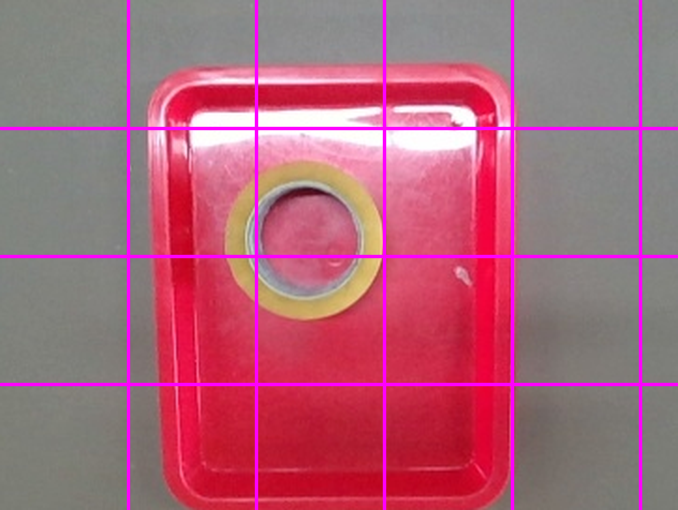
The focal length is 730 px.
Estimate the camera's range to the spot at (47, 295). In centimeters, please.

57

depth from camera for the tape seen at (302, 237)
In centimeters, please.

56

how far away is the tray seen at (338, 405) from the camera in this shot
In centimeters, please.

57

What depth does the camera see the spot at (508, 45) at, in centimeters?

54

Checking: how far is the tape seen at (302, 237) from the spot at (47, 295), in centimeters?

21

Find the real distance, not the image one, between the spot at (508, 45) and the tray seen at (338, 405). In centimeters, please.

30

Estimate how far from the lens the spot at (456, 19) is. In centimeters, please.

54

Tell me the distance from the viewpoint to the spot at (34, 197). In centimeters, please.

57

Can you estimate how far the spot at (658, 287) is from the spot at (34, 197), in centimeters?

49

